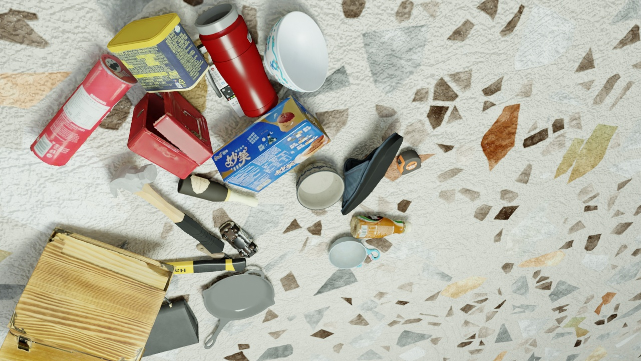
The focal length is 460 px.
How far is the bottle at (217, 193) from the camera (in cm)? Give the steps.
Opposite edges: (178, 181), (258, 202)
True size across the view ≈ 18.6 cm
Size in pixels = √((258 − 178)² + (202 − 181)²) = 83 px
Distance from the camera = focal length × true size / size in pixels = 460 × 18.6 / 83 = 103.1 cm
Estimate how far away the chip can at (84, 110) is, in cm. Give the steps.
Opposite edges: (123, 64), (40, 159)
True size across the view ≈ 23.1 cm
Size in pixels = √((123 − 40)² + (159 − 64)²) = 126 px
Distance from the camera = focal length × true size / size in pixels = 460 × 23.1 / 126 = 84.3 cm
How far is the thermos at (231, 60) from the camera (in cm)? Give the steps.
Opposite edges: (211, 7), (263, 115)
True size across the view ≈ 22.0 cm
Size in pixels = √((263 − 211)² + (115 − 7)²) = 120 px
Distance from the camera = focal length × true size / size in pixels = 460 × 22.0 / 120 = 84.3 cm
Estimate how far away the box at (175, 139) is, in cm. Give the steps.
Opposite edges: (177, 92), (178, 177)
True size across the view ≈ 15.9 cm
Size in pixels = √((178 − 177)² + (177 − 92)²) = 85 px
Distance from the camera = focal length × true size / size in pixels = 460 × 15.9 / 85 = 86.0 cm
